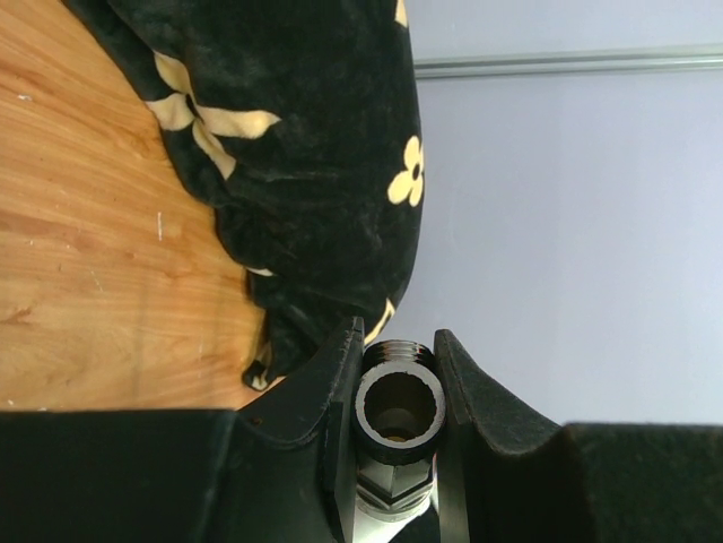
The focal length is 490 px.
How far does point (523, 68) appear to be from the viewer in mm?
860

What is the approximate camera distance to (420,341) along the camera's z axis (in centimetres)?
84.6

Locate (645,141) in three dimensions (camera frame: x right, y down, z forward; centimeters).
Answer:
(49.0, -22.3, 79.8)

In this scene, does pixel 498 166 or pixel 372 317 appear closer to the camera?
pixel 372 317

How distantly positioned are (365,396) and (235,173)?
414 mm

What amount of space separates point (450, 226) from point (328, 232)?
0.376 metres

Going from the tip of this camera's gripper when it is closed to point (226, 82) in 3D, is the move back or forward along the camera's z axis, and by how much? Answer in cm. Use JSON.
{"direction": "forward", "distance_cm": 25.6}

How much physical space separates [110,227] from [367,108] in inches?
9.89

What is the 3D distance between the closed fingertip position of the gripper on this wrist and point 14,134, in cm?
33.0

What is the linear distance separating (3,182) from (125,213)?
10.7cm

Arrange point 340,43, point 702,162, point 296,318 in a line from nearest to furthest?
point 340,43, point 296,318, point 702,162

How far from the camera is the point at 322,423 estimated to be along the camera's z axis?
7.8cm

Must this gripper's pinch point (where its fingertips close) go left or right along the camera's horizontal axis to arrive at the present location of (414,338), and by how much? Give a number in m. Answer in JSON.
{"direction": "right", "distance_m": 0.081}

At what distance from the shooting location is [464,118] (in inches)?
34.76

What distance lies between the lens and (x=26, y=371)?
0.354 m

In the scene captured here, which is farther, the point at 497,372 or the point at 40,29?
the point at 497,372

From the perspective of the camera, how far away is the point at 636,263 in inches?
30.53

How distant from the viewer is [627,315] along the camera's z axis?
0.768 meters

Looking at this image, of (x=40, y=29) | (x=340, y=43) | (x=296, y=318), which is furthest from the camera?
(x=296, y=318)

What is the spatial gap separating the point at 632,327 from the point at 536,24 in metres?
0.550

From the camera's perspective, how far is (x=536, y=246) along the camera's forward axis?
82.1cm

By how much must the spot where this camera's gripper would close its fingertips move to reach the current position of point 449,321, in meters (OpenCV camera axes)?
(0.141, 0.067, 0.691)

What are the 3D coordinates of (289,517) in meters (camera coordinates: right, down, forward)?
(-0.008, 0.029, 0.059)

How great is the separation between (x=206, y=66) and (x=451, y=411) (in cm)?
38.3

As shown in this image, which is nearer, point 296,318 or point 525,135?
point 296,318

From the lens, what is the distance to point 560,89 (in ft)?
2.779

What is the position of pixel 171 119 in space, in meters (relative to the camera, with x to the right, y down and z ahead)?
(-0.174, -0.140, 0.464)
